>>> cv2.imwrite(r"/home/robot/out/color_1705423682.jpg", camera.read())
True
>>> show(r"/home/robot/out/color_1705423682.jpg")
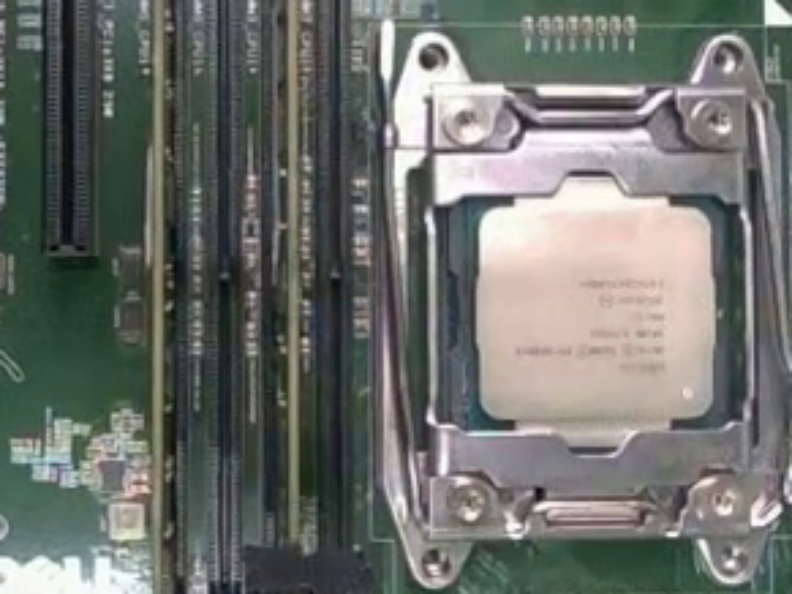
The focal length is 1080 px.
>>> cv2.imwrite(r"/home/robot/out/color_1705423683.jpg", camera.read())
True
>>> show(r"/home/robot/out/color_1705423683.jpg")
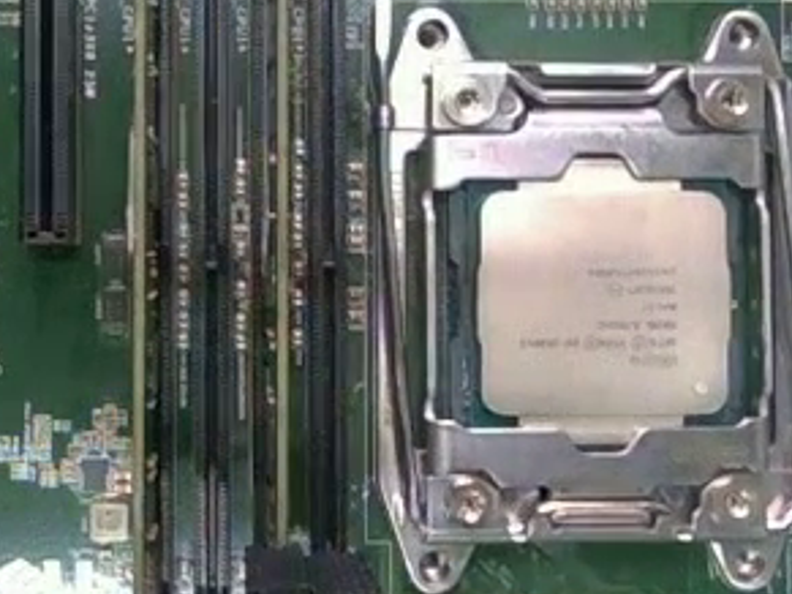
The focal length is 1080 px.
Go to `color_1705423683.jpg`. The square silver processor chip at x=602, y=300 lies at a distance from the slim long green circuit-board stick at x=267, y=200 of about 2.4 inches.
